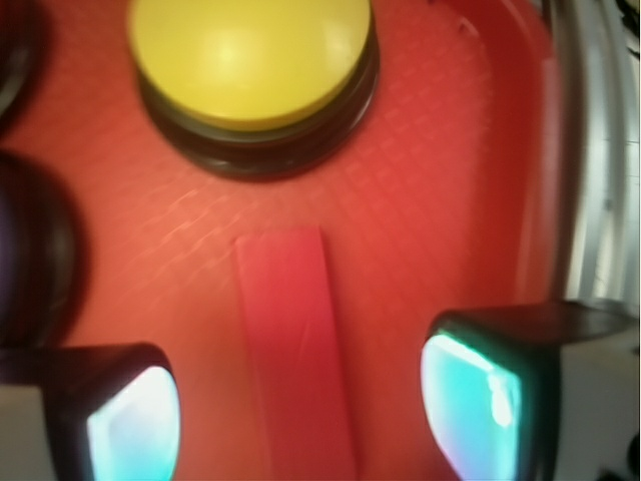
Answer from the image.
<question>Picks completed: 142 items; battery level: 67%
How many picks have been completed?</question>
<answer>142 items have been picked.</answer>
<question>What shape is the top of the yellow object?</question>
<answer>Round and slightly domed</answer>
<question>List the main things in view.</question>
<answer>Yellow-topped round object, red block, dark round objects, red tray, gripper fingers</answer>
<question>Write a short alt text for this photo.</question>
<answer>A gripper is held over objects resting on a textured surface.</answer>
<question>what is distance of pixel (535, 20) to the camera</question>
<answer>Roughly 11.6 centimeters.</answer>
